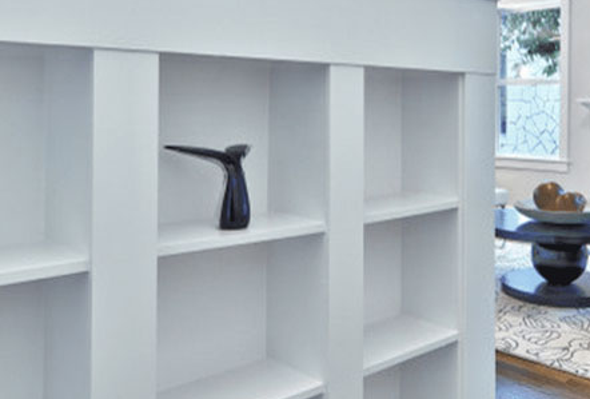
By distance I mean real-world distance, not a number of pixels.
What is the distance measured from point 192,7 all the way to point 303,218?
1.86 ft

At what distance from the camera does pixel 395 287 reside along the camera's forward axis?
6.64 feet

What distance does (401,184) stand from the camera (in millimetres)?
1980

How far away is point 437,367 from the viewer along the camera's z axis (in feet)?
6.37

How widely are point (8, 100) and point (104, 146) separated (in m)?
0.23

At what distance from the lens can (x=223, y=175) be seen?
5.32ft

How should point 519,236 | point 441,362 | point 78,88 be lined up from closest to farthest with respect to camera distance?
point 78,88, point 441,362, point 519,236

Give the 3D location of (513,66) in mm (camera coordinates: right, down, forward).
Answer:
(2164, -1317, 6241)

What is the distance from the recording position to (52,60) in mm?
1310

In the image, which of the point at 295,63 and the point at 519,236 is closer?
the point at 295,63

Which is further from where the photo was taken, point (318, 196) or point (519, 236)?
point (519, 236)

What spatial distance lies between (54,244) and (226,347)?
52 centimetres

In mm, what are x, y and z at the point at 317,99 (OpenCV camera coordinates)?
(54, -236, 1535)

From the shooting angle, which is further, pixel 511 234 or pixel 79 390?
pixel 511 234

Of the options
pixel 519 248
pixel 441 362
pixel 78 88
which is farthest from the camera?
pixel 519 248

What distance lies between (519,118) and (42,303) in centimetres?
559

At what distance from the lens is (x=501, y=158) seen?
246 inches

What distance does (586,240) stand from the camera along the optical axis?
3.29 m

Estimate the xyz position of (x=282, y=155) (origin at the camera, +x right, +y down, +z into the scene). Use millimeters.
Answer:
(-27, -112, 1650)

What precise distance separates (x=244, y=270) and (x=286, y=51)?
566 millimetres

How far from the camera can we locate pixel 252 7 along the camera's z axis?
53.6 inches

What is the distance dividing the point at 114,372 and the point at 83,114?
46 cm

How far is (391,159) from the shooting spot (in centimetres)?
196
